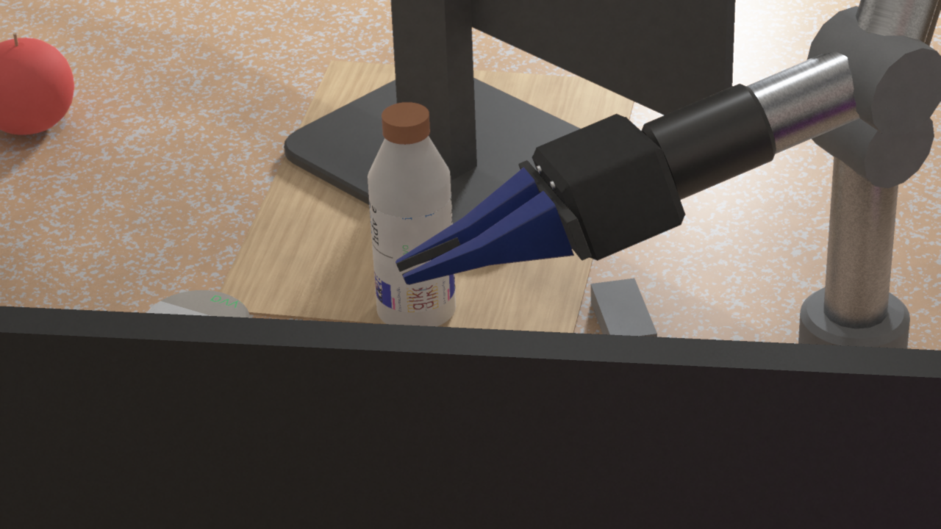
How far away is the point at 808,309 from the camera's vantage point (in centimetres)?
145.6

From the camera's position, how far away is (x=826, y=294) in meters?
1.442

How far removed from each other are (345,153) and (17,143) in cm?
25.4

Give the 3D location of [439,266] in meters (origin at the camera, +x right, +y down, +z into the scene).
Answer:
(-0.016, 0.001, 1.221)

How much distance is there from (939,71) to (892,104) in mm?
33

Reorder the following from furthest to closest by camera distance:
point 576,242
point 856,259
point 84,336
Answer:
point 856,259 > point 576,242 > point 84,336

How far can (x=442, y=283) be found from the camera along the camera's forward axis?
1495 millimetres

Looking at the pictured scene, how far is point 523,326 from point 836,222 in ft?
0.740

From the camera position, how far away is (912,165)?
137.0 centimetres

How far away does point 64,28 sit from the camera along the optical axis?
1.870m

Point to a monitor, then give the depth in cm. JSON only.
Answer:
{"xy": [506, 128], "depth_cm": 169.5}

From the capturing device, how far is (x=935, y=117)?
1710 mm

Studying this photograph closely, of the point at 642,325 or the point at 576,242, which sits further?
the point at 642,325

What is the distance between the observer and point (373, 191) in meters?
1.460

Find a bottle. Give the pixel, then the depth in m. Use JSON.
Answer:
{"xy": [409, 217], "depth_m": 1.456}

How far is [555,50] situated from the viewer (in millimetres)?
1536

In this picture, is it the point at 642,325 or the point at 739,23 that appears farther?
the point at 739,23

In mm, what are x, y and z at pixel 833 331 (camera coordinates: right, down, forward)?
(227, 42, 1436)

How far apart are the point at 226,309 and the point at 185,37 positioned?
24.30 inches
